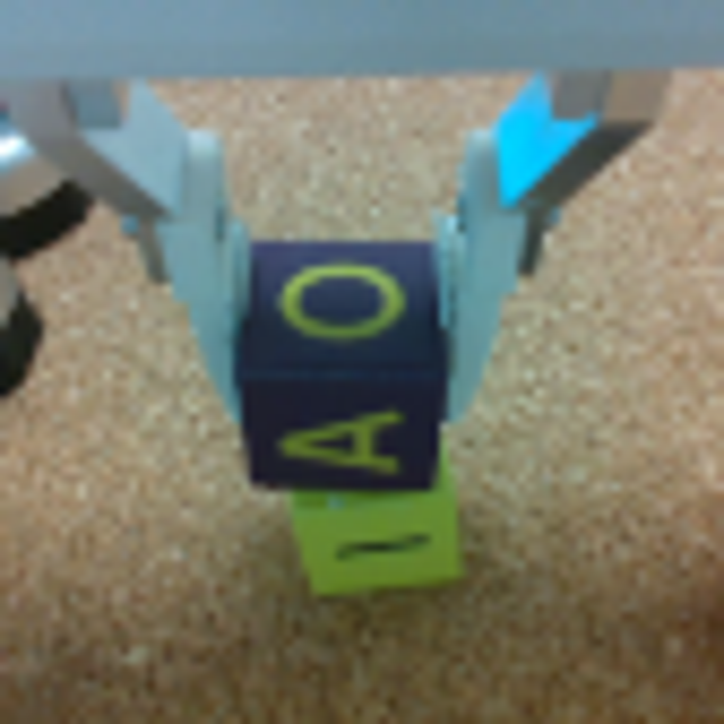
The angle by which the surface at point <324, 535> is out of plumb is 3°.
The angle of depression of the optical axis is 47°.
